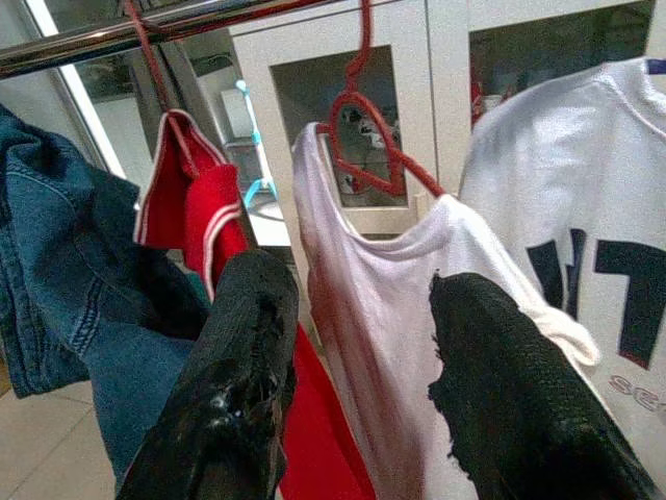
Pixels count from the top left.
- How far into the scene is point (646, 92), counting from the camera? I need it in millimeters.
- 256 mm.
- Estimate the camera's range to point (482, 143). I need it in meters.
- Around 0.374 m.
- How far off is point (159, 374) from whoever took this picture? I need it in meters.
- Its depth is about 0.318 m.
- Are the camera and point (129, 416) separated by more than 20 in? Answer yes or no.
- no
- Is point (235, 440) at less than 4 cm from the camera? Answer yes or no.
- no
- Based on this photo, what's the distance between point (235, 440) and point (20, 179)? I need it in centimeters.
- The distance is about 36.1 cm.
